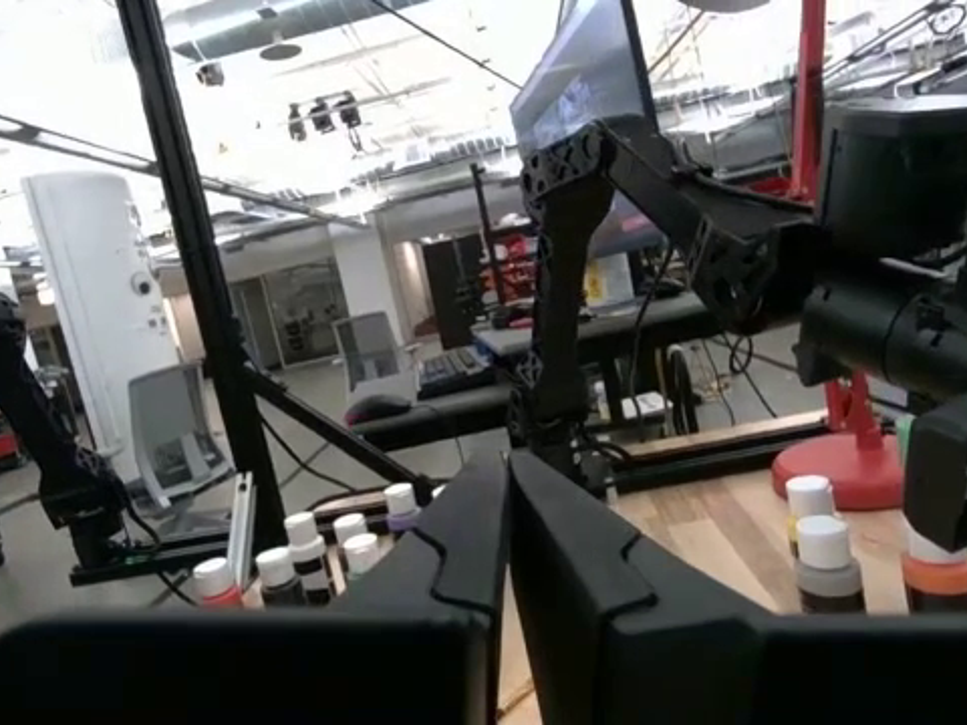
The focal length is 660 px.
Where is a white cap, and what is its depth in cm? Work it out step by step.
Position in the image: (822, 532)
Edges: (823, 516), (823, 568)
Size in pixels = 568 − 516 = 52 px
Real size ≈ 2.9 cm
Depth = focal length × real size / size in pixels = 660 × 2.9 / 52 = 36.8 cm
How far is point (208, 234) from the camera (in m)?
0.77
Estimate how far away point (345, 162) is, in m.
5.25
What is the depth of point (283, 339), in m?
5.31
